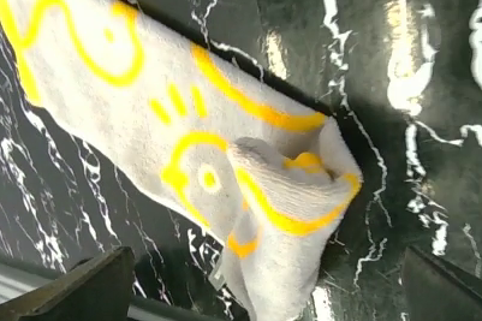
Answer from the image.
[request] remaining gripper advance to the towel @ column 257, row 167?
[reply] 6.5 centimetres
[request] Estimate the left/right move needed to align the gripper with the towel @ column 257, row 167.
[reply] 0.4 centimetres left
